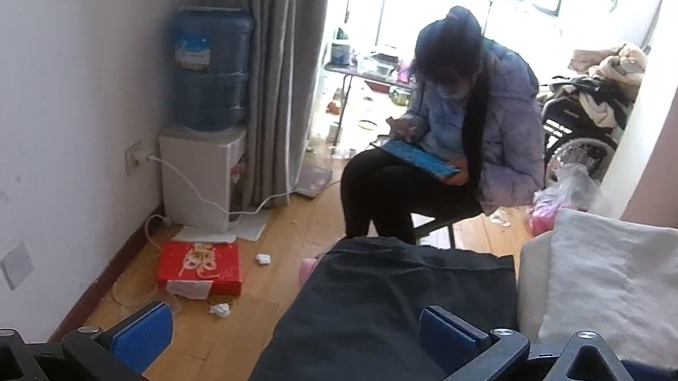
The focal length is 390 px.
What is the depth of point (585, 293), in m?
0.328
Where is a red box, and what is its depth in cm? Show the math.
Location: (195, 265)
Edges: (158, 269), (240, 271)
Apparent size = sqrt((240 - 158)**2 + (271 - 269)**2) = 82 px
Real size ~ 24.5 cm
Distance from the camera = focal length * real size / apparent size = 390 * 24.5 / 82 = 116.5 cm
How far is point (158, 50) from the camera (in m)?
1.034
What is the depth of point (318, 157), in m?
1.797
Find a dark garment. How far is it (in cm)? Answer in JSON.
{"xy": [381, 191], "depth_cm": 96.1}
